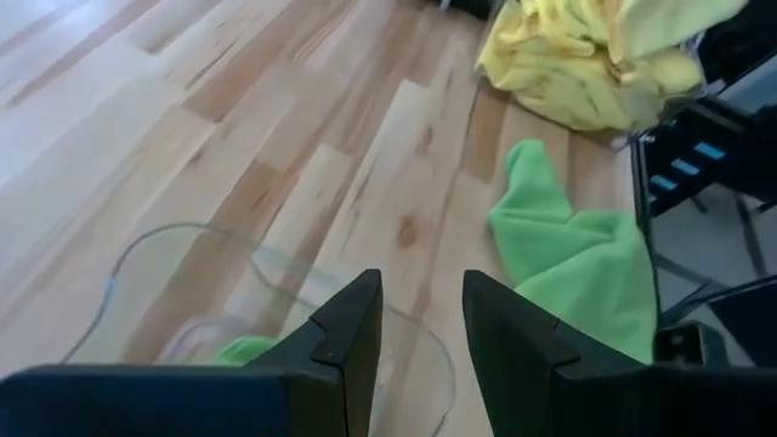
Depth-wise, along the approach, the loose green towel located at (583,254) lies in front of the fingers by 0.215 meters.
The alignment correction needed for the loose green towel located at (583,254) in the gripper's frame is 0.156 meters to the right and 0.087 meters down.
